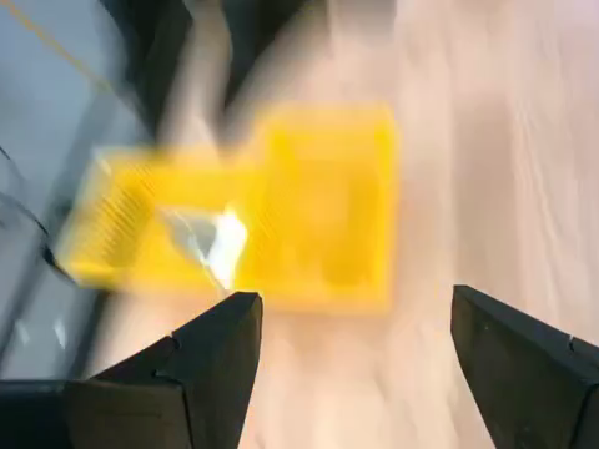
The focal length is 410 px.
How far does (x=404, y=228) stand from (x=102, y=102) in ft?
6.293

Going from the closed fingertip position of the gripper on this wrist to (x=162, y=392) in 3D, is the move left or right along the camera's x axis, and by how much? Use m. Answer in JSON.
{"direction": "left", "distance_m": 0.033}

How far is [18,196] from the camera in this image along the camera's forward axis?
1.777 m

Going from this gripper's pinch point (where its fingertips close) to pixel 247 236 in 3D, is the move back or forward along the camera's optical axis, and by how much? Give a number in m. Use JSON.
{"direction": "forward", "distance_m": 0.197}

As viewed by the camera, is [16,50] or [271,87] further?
[16,50]

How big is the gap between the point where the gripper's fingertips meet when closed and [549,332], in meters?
0.048

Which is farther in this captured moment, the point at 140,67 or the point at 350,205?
the point at 350,205

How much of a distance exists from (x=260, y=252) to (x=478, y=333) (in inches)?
9.67

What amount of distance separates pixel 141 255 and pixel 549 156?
373mm

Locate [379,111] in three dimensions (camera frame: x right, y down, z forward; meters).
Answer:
(0.079, -0.110, 0.390)

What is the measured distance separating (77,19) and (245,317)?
2.727 metres

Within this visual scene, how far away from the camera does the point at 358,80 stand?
41.4cm

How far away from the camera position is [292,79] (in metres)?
0.441

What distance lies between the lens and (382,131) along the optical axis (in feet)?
1.040

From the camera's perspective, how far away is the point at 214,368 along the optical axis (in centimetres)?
7.0

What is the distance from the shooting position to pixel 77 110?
191.1 cm

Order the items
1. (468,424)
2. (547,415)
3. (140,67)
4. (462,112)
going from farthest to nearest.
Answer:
(462,112), (468,424), (140,67), (547,415)

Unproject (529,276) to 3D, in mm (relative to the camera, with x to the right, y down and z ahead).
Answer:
(170, 38, 289)

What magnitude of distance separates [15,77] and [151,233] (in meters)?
2.367

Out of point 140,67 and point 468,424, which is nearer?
point 140,67

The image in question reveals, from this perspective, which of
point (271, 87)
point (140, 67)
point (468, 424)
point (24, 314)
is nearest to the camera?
point (140, 67)

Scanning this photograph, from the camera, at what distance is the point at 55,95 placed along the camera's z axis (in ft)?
6.596

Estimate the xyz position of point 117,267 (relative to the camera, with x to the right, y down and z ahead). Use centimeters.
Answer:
(-16.4, 3.9, 37.3)

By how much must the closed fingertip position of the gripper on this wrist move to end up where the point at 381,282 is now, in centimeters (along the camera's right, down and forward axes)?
(4.9, 2.5, 20.2)

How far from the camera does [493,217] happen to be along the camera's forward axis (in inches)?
12.40

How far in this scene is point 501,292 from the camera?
11.42 inches

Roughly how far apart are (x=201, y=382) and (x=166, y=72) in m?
0.184
